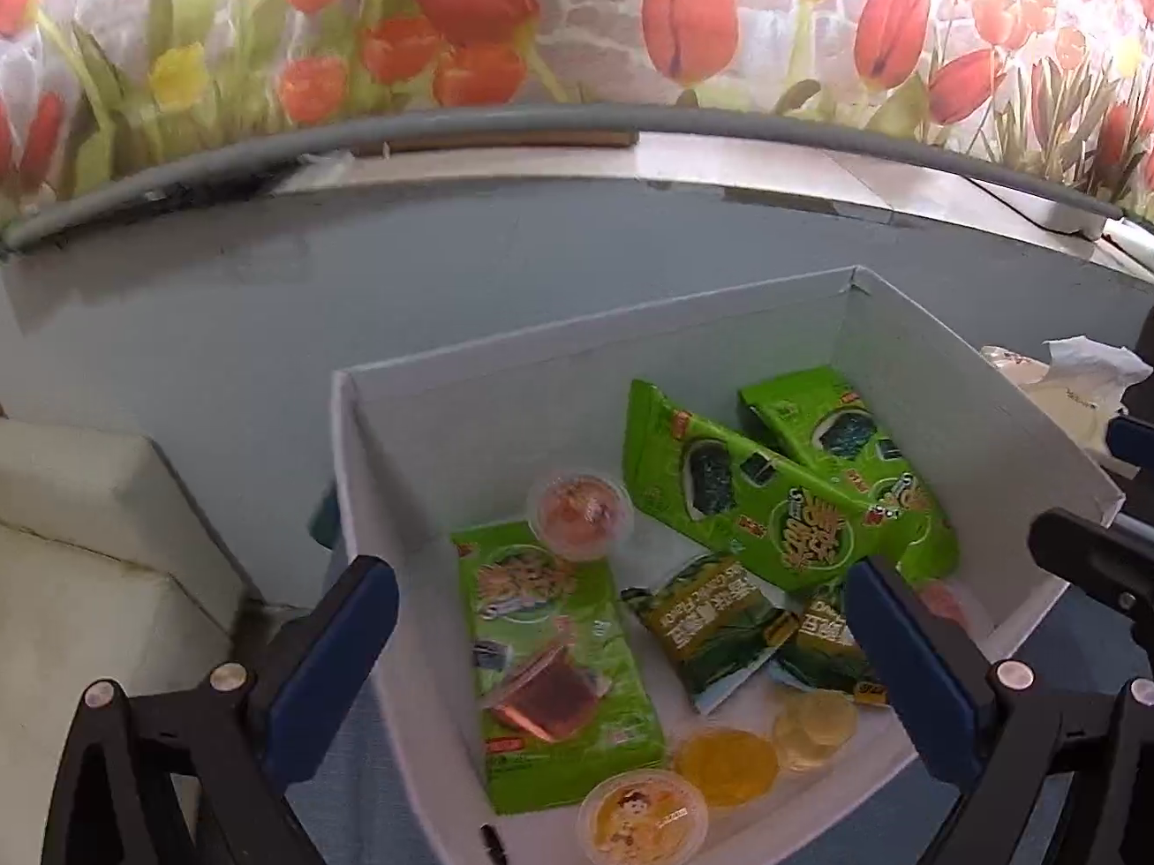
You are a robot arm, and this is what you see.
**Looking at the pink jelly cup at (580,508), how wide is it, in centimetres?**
4.6 centimetres

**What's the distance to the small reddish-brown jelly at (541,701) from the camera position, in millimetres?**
198 millimetres

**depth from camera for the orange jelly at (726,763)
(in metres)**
0.184 metres

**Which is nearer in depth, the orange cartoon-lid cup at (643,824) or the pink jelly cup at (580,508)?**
the orange cartoon-lid cup

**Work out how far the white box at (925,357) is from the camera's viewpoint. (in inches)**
10.4 inches

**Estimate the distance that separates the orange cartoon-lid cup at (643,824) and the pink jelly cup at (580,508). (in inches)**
5.9 inches

